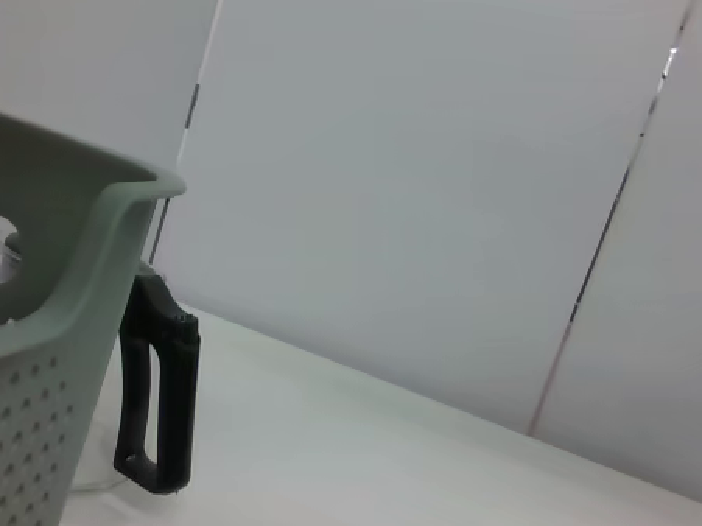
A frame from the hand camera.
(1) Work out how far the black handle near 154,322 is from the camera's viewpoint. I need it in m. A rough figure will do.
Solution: 0.47 m
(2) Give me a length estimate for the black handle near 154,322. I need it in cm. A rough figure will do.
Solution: 11 cm
